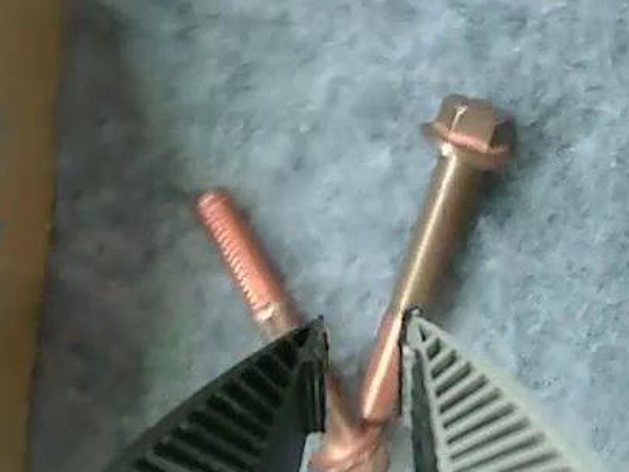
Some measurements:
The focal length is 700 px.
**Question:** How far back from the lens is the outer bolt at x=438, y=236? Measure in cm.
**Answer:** Around 14.7cm.

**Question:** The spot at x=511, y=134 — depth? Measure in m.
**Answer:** Estimated at 0.142m.

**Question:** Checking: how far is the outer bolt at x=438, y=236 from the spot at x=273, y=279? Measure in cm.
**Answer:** They're about 3.9cm apart.

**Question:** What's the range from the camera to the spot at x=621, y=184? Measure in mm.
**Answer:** Close to 142mm.

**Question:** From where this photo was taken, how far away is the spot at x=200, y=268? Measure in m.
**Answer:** Roughly 0.168m from the viewpoint.

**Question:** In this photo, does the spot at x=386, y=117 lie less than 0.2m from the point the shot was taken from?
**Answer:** yes

